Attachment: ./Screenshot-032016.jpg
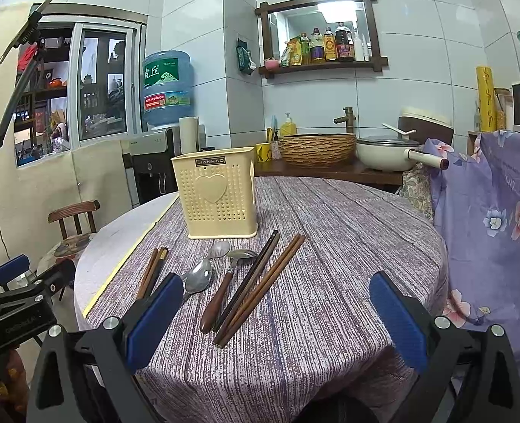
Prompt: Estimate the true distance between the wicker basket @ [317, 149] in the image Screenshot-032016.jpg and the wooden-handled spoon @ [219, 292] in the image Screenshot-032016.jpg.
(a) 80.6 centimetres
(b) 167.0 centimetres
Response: a

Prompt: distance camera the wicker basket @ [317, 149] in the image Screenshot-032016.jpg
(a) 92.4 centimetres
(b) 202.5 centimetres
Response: a

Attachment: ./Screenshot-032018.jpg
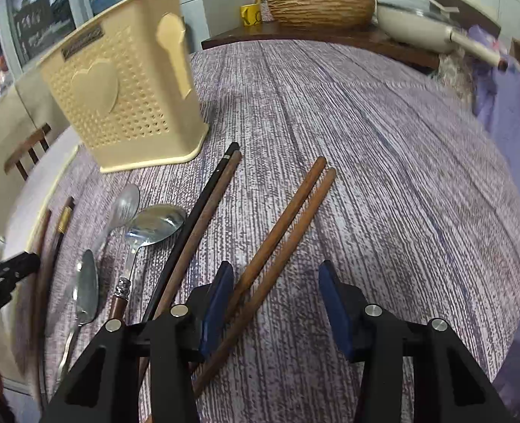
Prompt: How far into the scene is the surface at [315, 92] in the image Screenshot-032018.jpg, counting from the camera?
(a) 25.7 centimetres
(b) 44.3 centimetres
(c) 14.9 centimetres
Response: a

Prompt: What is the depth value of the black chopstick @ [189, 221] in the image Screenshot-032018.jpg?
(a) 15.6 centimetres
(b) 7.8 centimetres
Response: a

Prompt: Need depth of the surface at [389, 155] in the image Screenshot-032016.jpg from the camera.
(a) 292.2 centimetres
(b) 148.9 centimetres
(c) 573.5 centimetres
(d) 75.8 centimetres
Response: d

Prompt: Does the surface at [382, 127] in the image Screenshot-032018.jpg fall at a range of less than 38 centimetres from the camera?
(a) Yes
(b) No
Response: a

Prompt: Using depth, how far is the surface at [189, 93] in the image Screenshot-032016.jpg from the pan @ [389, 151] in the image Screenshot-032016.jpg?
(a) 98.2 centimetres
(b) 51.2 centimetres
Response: a

